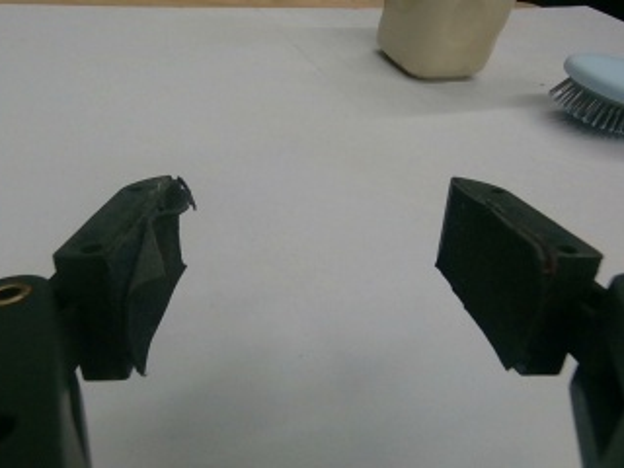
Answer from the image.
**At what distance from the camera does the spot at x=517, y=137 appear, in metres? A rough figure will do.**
Around 0.31 m.

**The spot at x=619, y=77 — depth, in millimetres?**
Around 309 mm.

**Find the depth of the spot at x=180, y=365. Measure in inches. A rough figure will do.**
Around 6 in.

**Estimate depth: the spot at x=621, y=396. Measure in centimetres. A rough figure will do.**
Around 7 cm.

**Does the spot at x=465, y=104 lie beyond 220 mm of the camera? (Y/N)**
Y.

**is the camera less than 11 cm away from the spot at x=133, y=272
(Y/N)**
Y.

